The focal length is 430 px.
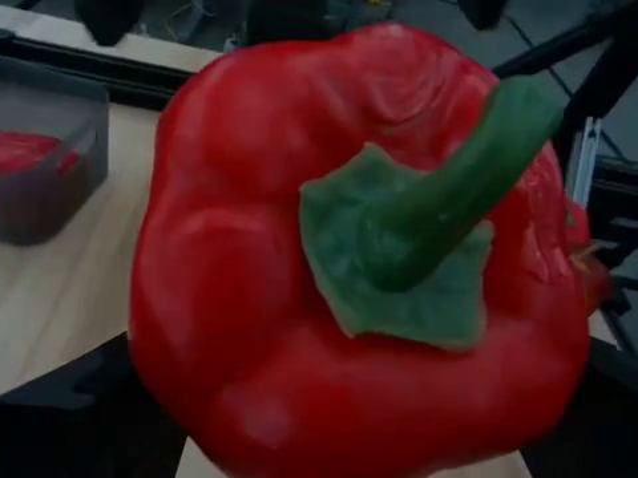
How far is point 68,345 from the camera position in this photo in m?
0.292

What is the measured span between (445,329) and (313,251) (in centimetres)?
2.2

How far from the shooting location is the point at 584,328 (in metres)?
0.069

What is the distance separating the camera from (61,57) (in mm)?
514

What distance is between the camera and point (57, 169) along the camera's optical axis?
322 millimetres

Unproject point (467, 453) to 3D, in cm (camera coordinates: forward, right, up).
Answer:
(6.4, 2.2, -3.2)

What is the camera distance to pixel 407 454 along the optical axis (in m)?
0.061

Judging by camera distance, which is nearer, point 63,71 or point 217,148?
point 217,148

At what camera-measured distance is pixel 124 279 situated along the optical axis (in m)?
0.339

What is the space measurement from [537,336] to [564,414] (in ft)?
0.066

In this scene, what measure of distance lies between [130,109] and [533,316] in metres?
0.523

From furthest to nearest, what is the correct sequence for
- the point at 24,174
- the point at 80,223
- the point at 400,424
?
the point at 80,223 > the point at 24,174 > the point at 400,424

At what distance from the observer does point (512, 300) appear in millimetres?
67

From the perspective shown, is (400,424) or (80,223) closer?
(400,424)

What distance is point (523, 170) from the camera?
0.057 metres

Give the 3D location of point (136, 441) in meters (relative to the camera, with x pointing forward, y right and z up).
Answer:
(0.068, -0.029, -0.033)
